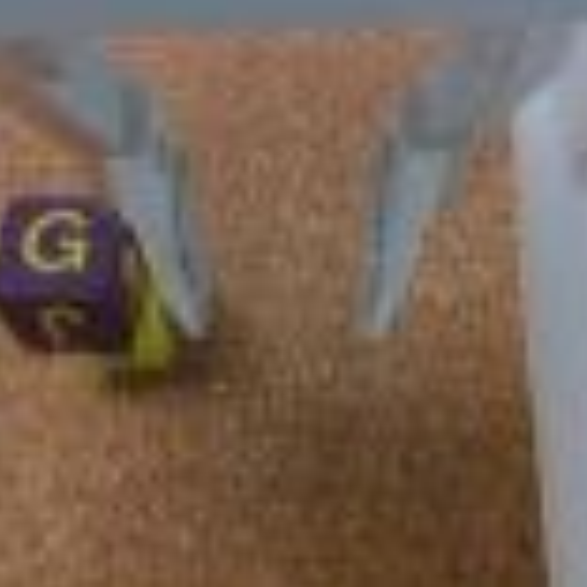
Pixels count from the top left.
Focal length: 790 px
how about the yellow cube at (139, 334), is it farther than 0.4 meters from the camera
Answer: No.
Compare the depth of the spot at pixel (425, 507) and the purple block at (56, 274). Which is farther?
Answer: The spot at pixel (425, 507).
